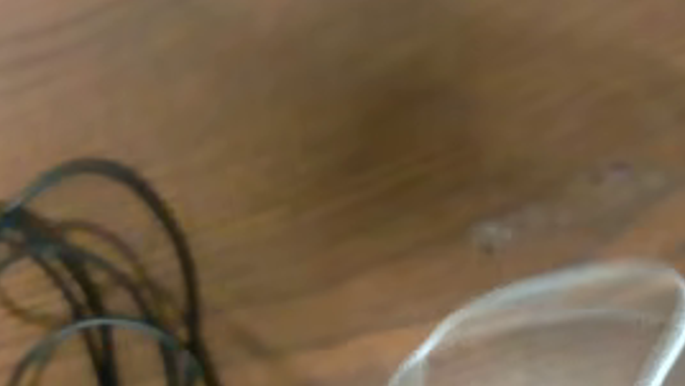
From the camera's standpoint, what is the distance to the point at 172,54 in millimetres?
416

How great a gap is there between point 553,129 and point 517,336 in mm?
87

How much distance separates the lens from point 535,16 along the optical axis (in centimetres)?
34.6

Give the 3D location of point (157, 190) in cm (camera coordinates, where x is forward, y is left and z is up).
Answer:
(41.4, 8.6, 0.0)

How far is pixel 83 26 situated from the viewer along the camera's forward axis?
0.438 meters

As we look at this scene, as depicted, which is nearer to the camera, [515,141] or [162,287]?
[515,141]

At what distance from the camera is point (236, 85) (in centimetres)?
40.1

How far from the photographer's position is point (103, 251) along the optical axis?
42.5 centimetres

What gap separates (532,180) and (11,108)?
271mm

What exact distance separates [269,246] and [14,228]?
145 millimetres

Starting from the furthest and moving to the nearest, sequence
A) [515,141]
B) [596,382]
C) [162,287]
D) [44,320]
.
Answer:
[44,320]
[162,287]
[515,141]
[596,382]

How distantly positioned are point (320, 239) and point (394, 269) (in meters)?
0.038

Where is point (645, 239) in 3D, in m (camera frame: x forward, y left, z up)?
(0.320, -0.122, -0.018)

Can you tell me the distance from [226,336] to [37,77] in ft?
0.544

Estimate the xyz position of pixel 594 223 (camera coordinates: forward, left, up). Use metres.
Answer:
(0.329, -0.103, -0.012)

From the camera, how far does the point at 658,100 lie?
32.3cm

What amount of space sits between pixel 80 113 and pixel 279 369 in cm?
16.3

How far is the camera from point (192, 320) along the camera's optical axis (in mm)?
402

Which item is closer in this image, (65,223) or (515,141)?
(515,141)

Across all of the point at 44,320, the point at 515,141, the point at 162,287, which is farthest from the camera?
the point at 44,320

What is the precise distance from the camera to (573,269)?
331mm

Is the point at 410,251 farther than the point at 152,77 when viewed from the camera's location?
No

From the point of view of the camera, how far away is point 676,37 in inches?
12.67
